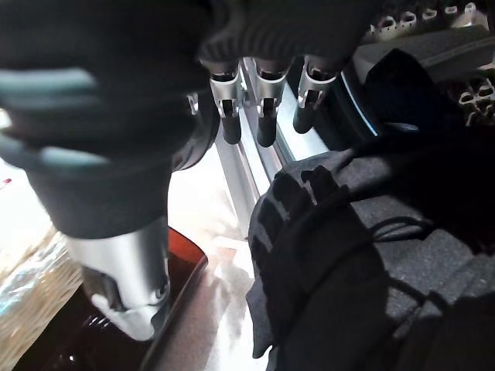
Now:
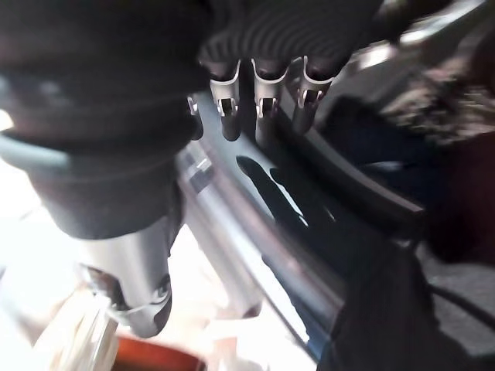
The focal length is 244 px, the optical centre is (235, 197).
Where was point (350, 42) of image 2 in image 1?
on the gripper
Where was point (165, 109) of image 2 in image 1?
on the gripper
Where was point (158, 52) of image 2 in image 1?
on the gripper
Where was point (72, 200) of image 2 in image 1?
on the gripper
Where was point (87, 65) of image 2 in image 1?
on the gripper
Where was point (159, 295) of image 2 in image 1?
on the gripper
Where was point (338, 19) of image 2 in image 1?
on the gripper
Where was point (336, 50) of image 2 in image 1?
on the gripper
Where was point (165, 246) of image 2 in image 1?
on the gripper
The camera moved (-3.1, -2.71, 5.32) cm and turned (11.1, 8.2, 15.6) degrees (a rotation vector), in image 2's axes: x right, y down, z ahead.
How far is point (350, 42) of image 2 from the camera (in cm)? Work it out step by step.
In image 1: it moves with the camera, so can't triangulate
Depth ≈ 6.7 cm
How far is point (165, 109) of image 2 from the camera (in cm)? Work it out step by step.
In image 1: it moves with the camera, so can't triangulate
Depth ≈ 6.0 cm
